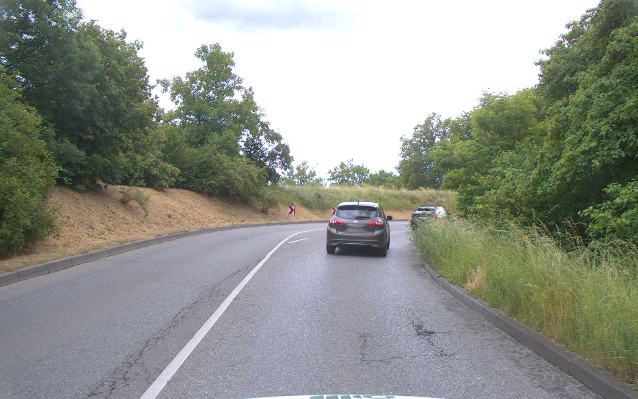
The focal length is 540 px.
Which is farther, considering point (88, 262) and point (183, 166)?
point (183, 166)

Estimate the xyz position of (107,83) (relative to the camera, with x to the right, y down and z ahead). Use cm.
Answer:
(-896, -443, 2212)

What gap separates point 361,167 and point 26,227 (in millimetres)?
69677

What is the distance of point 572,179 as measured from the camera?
34.3 feet

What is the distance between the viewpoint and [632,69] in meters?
8.42

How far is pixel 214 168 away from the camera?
33106 millimetres

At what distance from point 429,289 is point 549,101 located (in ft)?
20.1

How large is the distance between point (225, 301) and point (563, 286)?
4.62m

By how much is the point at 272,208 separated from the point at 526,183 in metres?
27.3

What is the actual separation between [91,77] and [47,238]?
7.94 meters

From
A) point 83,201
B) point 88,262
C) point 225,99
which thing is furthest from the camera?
point 225,99

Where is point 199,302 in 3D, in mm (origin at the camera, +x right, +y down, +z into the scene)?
(-1826, 1481, 7846)

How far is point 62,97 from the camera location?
18.9 m

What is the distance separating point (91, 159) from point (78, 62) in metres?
3.73

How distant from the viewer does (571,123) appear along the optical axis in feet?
35.2

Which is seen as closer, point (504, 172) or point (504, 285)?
point (504, 285)

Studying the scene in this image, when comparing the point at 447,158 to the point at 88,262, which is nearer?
the point at 88,262

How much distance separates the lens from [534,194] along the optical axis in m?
10.8

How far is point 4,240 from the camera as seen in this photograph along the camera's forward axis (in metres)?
10.7

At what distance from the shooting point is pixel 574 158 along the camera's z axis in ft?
29.6

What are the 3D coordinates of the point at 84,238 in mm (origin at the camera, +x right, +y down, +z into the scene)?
(-6886, 1159, 15397)

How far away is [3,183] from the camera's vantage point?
11.1 m

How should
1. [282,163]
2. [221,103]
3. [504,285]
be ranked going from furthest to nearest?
[282,163] > [221,103] > [504,285]
